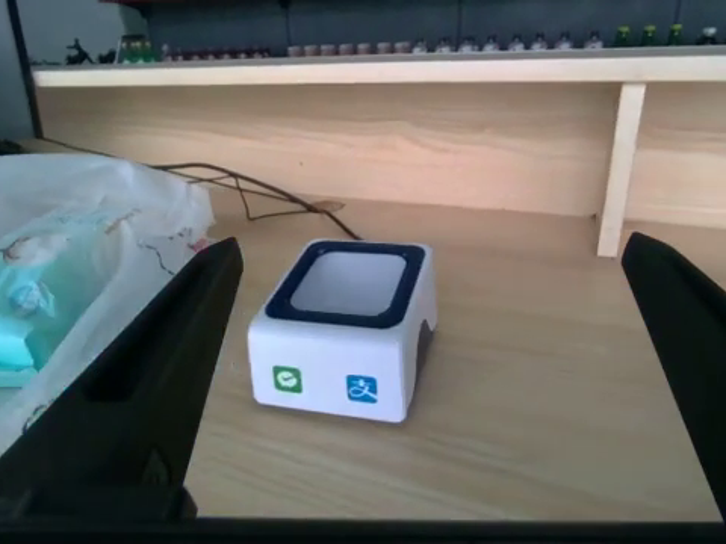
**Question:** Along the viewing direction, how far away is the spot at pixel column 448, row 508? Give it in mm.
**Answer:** 247 millimetres

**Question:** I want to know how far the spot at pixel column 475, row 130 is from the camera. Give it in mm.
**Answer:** 551 millimetres

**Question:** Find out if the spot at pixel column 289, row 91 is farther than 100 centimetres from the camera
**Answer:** No

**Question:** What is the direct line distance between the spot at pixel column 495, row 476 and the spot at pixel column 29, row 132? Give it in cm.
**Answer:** 71.1 centimetres

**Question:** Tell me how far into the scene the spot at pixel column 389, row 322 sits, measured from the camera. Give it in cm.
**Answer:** 27.8 centimetres

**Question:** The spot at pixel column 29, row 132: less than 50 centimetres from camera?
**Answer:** No

